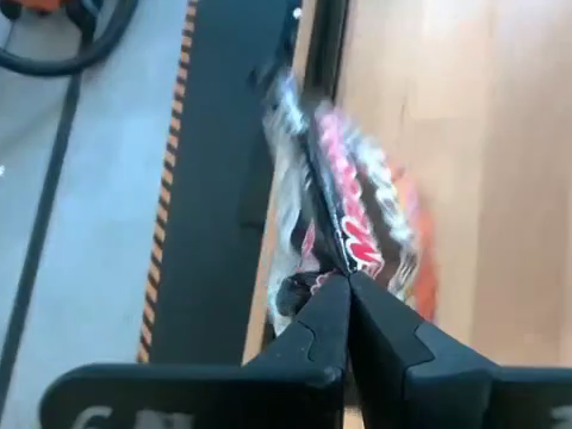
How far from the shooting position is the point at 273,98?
169mm

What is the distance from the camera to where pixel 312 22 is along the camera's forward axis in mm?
271

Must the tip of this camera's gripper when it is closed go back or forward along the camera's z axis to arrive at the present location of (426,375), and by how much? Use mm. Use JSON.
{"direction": "back", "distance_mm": 56}

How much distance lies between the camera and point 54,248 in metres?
1.320

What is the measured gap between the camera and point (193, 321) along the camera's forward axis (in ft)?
3.747

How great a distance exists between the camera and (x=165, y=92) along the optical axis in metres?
1.345

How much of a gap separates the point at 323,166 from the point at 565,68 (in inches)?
7.46

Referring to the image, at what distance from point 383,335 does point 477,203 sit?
187mm

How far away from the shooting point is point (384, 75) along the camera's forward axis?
260mm

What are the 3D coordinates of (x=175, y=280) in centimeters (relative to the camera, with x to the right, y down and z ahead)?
(-33.3, 20.1, 118.8)

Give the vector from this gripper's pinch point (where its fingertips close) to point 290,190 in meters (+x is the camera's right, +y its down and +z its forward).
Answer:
(-0.015, -0.030, 0.040)

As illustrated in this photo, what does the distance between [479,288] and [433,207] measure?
54mm

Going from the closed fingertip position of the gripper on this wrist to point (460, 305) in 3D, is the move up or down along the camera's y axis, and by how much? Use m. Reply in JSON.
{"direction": "down", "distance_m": 0.032}

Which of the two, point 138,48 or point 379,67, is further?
point 138,48

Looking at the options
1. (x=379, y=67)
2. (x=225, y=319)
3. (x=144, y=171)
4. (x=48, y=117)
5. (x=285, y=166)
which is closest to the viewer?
(x=285, y=166)

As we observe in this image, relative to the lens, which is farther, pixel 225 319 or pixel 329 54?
pixel 225 319

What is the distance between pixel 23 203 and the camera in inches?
55.28

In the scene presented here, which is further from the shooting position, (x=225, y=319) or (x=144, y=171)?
(x=144, y=171)

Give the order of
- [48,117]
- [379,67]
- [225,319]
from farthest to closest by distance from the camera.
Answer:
[48,117] > [225,319] > [379,67]

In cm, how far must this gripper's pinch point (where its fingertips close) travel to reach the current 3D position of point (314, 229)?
3.3

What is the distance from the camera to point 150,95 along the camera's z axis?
1.358 metres

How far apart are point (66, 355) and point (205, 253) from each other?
540mm

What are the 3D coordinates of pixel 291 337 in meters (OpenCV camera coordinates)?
(0.001, 0.021, 0.067)

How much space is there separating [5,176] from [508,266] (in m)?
1.705

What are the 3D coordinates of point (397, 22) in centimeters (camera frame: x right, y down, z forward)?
(7.8, -13.4, 26.5)

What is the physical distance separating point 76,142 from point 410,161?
1.429 m

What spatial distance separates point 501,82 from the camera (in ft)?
0.771
